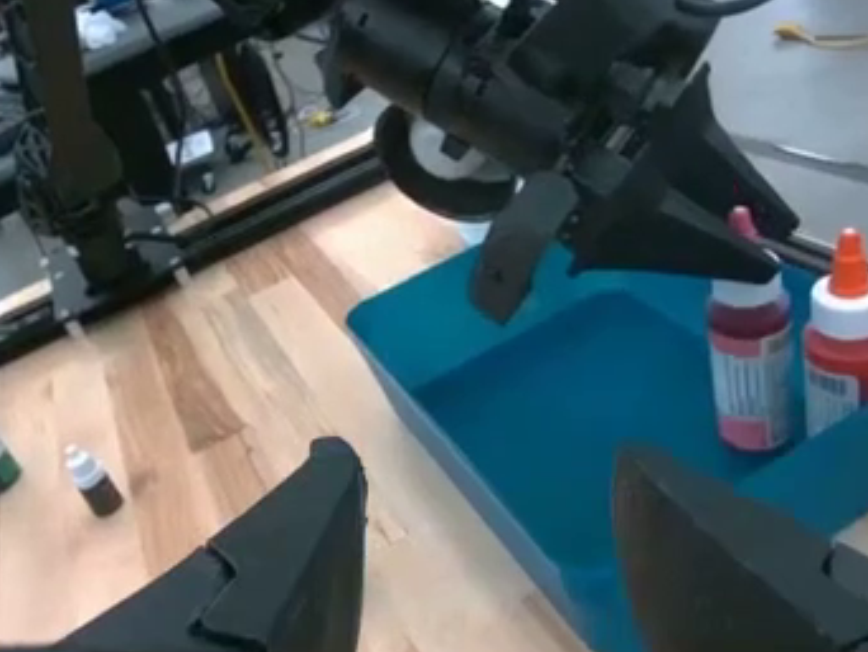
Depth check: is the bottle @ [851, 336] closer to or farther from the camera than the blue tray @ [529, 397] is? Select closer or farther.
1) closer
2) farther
1) closer
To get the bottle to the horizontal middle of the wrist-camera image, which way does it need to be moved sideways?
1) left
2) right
1) left
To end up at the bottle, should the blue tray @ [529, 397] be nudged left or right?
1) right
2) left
1) right
